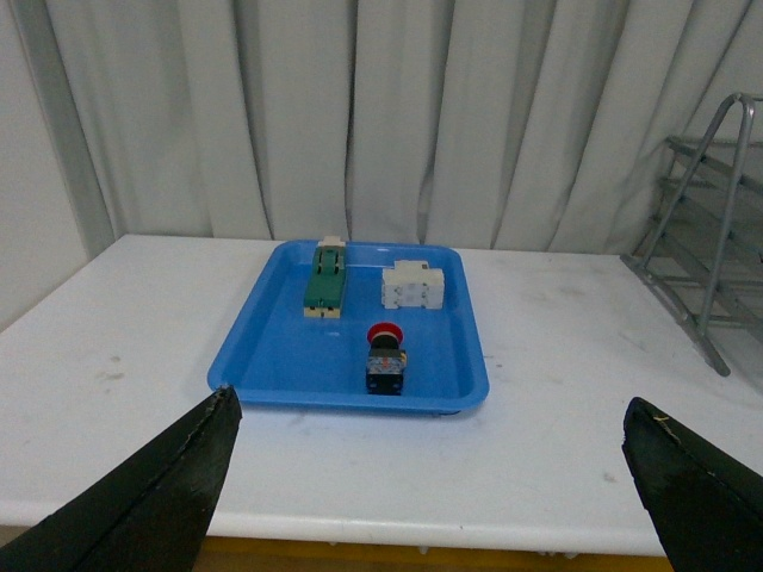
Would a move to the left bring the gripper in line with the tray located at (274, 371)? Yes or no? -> yes
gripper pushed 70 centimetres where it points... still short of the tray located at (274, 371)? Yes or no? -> no
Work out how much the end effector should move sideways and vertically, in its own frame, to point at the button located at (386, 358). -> 0.3 centimetres to the left; 21.8 centimetres down
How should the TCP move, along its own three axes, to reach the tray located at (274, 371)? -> 12.1 centimetres to the left; 25.4 centimetres down; 31.8 centimetres forward
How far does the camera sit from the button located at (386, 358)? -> 46.5 centimetres
